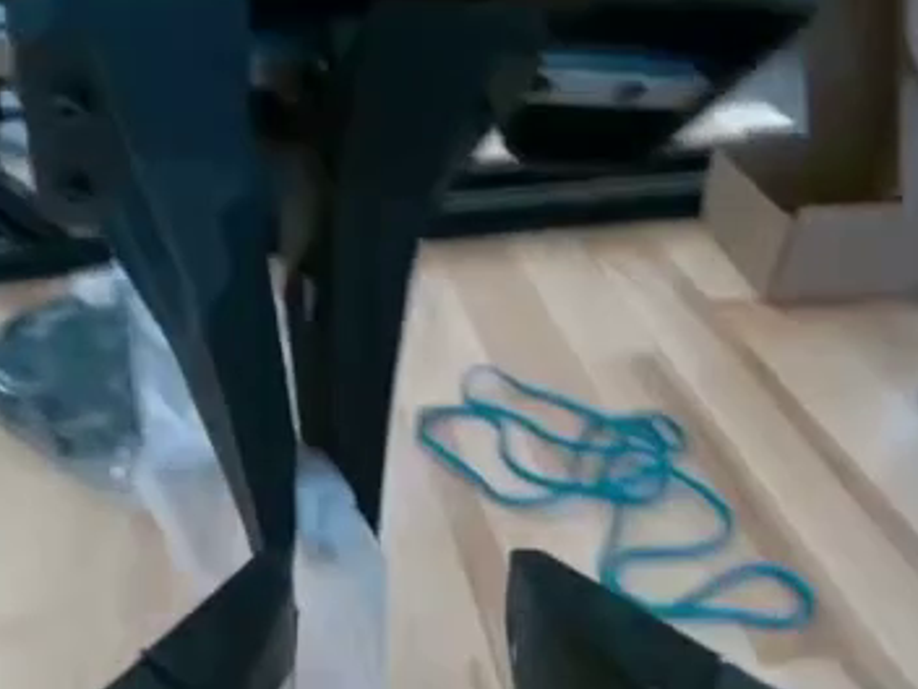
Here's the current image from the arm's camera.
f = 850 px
- hand lateral shift for the cardboard box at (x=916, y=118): right: 0.256 m
- the cardboard box forward separation from fingertips along the tool axis: 0.321 m
